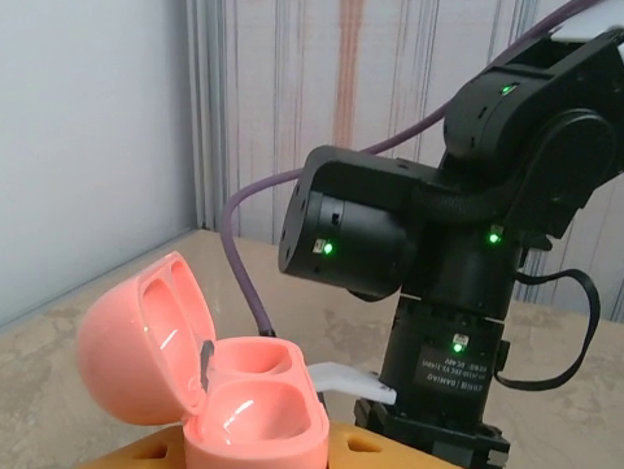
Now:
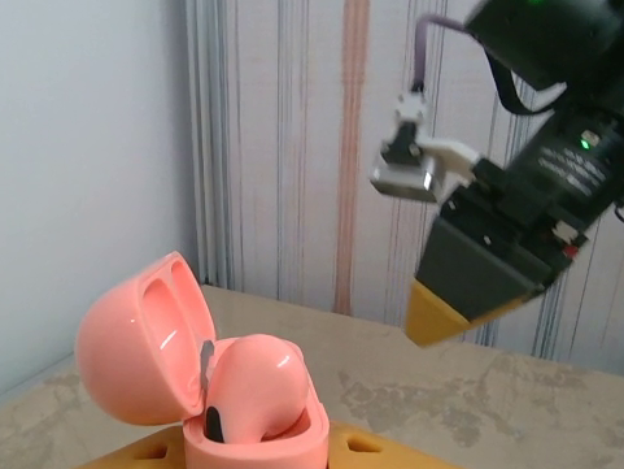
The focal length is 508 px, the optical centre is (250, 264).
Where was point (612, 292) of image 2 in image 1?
[596, 239]
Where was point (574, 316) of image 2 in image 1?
[558, 262]
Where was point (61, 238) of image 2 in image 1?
[60, 178]
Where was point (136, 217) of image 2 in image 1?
[134, 161]
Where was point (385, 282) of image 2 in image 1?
hidden
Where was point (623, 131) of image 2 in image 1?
moved
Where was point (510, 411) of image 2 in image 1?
hidden
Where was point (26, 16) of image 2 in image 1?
out of view
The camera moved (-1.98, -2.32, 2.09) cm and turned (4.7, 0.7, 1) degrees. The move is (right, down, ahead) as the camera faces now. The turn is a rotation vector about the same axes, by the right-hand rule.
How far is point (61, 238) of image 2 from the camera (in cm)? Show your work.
Same point in image 1: (60, 178)
Lens distortion: small
Corrected for the turn = (60, 178) rotated by (-4.7, -0.7, -1) degrees = (54, 223)
Parallax in y = 223 - 238 = -15 px
Pixels from centre = 223 - 264 = -41 px
Depth = (focal length * move down - pixels from centre * move ahead) / parallax = (508 * (-2.32) - (-41) * 2.09) / (-15) = (-1178.56 - (-85.69)) / (-15) = -1092.87 / (-15) = 72.9 cm
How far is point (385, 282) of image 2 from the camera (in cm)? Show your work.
Same point in image 1: hidden, so can't triangulate
Estimated depth ~ 79.2 cm
